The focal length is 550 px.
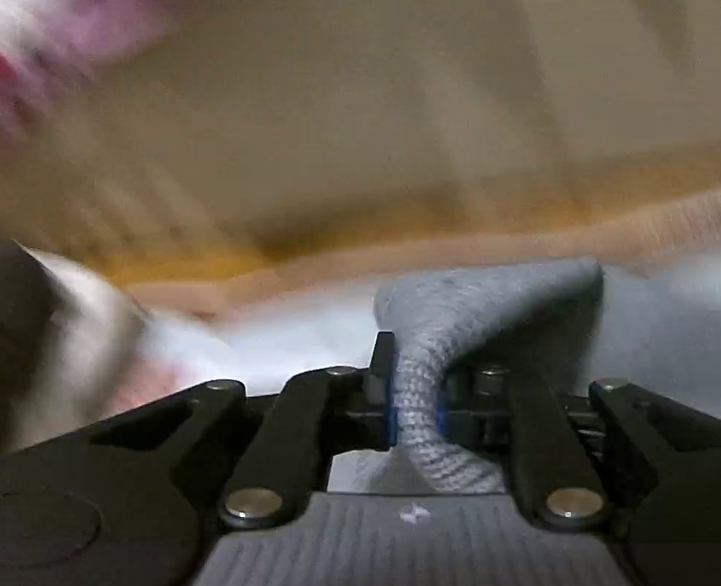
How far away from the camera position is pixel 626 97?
224mm

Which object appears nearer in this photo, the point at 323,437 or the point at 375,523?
the point at 375,523

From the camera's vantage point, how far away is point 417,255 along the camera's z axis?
0.981 ft

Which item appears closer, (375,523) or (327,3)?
(375,523)

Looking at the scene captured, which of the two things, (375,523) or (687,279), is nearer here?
(375,523)

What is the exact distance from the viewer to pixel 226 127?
0.313 metres

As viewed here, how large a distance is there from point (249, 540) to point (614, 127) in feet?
0.820

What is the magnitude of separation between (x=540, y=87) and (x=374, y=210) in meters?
0.133

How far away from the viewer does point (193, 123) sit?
31.6 centimetres

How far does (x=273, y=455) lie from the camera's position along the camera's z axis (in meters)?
0.078

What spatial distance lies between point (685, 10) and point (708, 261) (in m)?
0.109

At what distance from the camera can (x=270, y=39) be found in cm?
25.3

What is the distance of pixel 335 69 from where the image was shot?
25.9cm

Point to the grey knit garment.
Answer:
(426, 409)

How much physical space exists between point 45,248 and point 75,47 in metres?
0.338

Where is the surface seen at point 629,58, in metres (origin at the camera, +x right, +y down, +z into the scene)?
(0.119, -0.102, 0.208)

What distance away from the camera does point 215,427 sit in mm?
86

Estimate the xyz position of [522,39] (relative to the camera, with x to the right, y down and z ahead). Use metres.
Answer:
(0.071, -0.111, 0.218)
